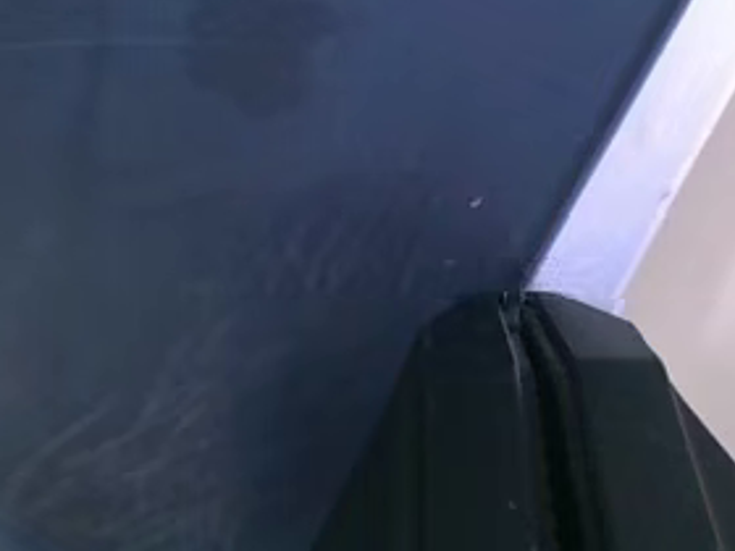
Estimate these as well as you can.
From the lens, pixel 213,171 is about 4.0 inches away.
The 3D distance between pixel 213,171 and pixel 74,69 comes to 0.7 inches.
Looking at pixel 484,1 and pixel 602,526, the camera sits closer to pixel 602,526.
From where the picture was taken, pixel 295,30 is about 4.0 inches away.
The estimated depth of pixel 3,463 from the camera is 3.8 inches.
